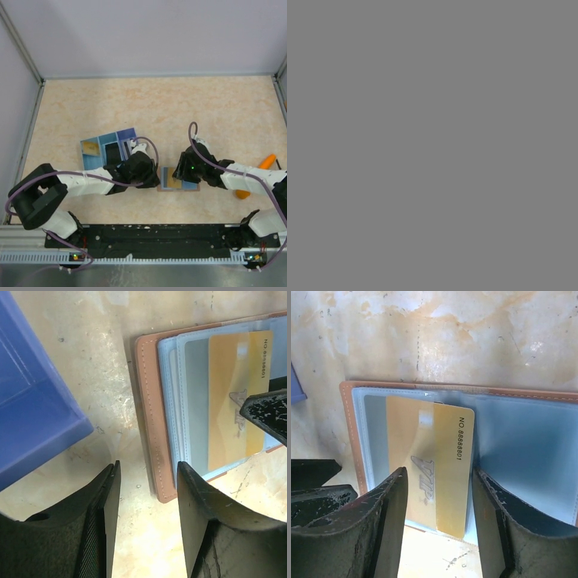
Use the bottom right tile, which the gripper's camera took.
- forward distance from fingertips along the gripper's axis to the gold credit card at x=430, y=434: 1.5 cm
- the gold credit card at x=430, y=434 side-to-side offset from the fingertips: 0.6 cm left
